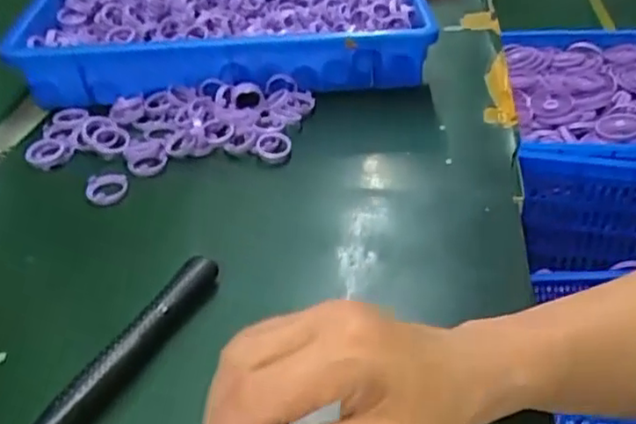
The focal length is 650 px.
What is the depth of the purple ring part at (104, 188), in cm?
46.9
